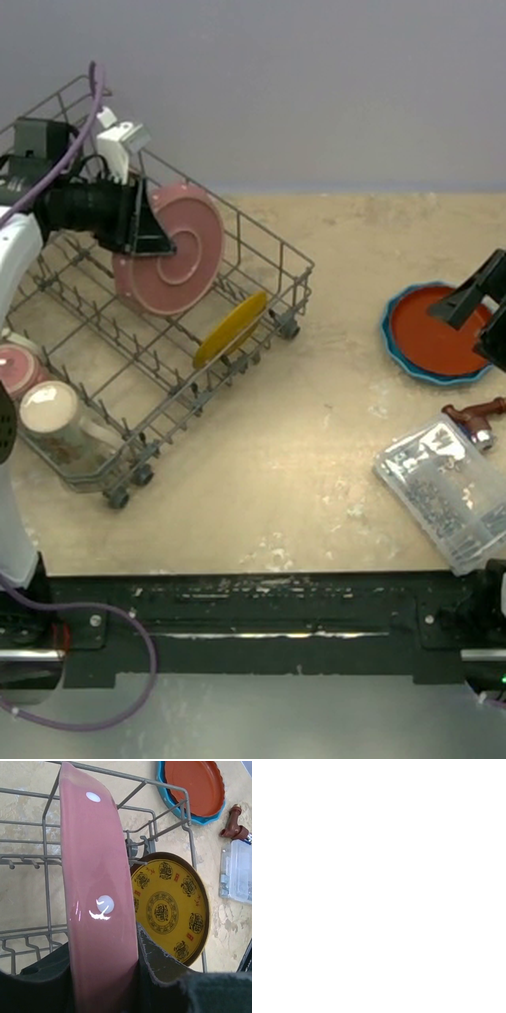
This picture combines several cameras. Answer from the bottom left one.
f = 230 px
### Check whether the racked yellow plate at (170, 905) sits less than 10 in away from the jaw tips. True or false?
true

